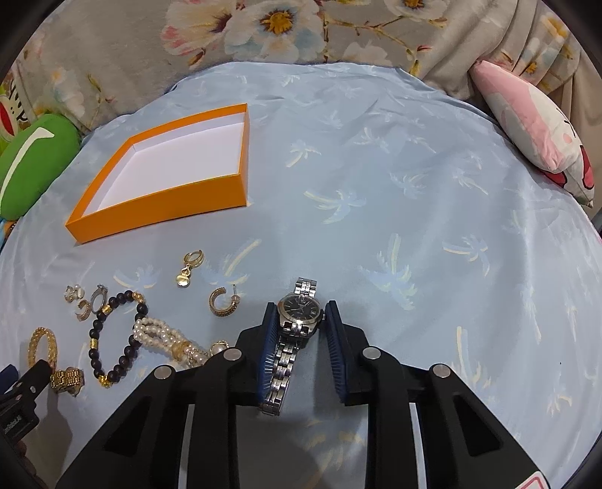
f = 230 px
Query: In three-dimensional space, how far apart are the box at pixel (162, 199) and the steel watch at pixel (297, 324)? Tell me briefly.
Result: 148 mm or so.
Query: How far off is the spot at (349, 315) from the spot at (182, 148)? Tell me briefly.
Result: I'd say 300 mm.
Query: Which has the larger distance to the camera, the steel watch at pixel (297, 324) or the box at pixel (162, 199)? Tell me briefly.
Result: It would be the box.
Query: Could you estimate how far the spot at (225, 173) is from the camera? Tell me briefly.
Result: Estimated at 221 mm.
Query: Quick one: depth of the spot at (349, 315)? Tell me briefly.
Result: I'd say 129 mm.
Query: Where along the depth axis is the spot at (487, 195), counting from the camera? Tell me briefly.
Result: Roughly 201 mm from the viewpoint.
